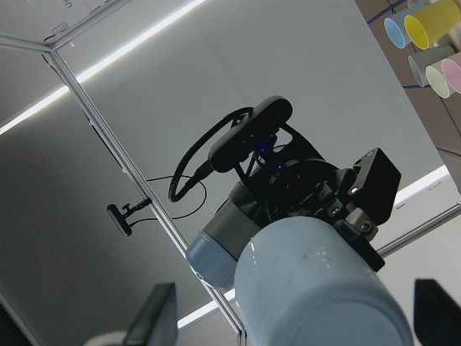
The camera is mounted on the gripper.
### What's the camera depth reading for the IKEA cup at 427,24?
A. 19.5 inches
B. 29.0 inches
B.

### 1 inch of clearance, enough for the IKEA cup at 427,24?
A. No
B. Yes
A.

